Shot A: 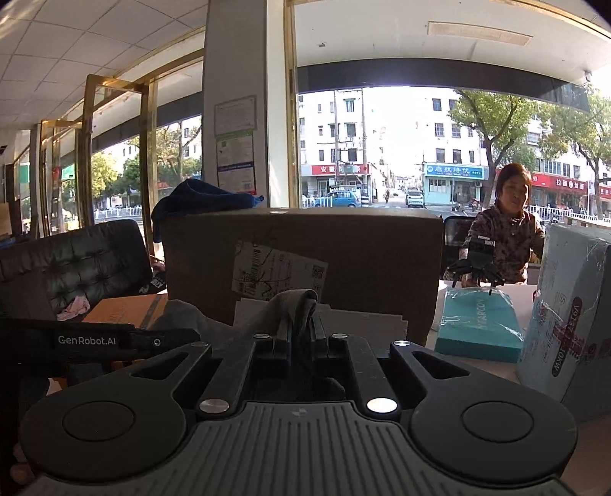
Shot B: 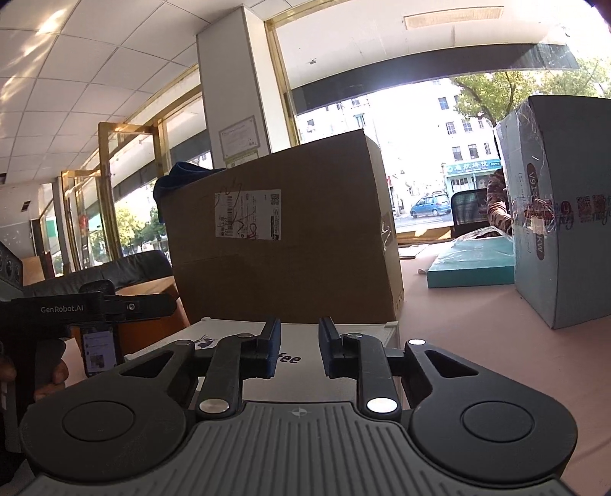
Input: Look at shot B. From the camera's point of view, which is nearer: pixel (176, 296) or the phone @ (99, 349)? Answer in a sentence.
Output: The phone @ (99, 349) is in front.
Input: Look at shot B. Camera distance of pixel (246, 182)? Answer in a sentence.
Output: I'd estimate 43.8 cm.
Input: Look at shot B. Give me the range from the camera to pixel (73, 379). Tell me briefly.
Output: 34.5 cm, roughly.
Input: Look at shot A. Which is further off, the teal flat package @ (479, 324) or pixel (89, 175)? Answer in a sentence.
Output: It's pixel (89, 175).
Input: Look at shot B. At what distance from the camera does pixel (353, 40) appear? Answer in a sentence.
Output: Its depth is about 249.5 cm.
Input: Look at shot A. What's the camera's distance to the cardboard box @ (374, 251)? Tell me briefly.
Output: Looks like 31.6 cm.
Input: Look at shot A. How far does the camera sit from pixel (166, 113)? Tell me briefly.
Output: Around 315.4 cm.
